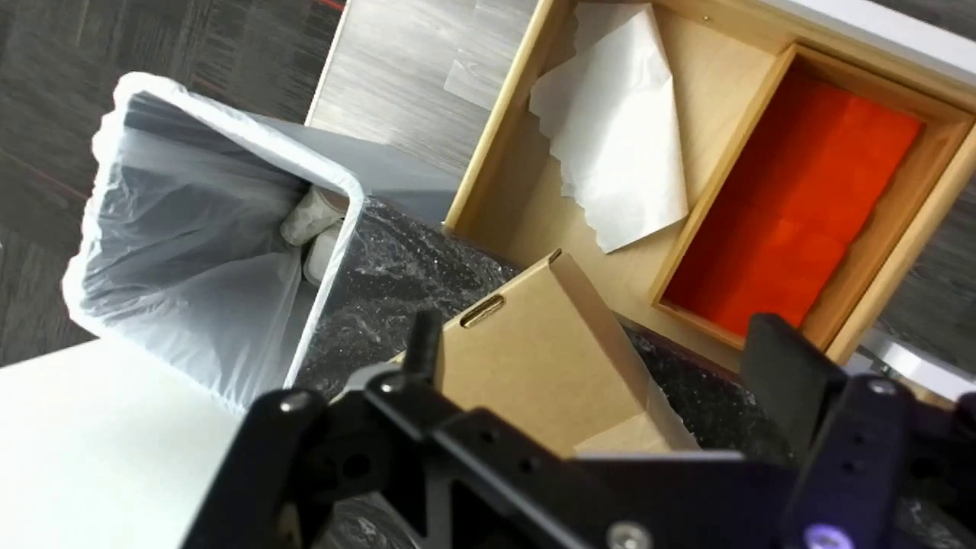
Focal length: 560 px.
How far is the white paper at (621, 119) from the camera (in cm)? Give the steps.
True size ≈ 12.7 cm
Opposite edges: (551, 141), (674, 103)
Size in the image = sqrt((674 - 551)^2 + (141 - 103)^2) = 129 px
Distance = focal length * true size / size in the image = 560 * 12.7 / 129 = 55.1 cm
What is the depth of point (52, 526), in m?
0.743
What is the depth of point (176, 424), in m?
0.979
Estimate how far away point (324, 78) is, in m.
1.449
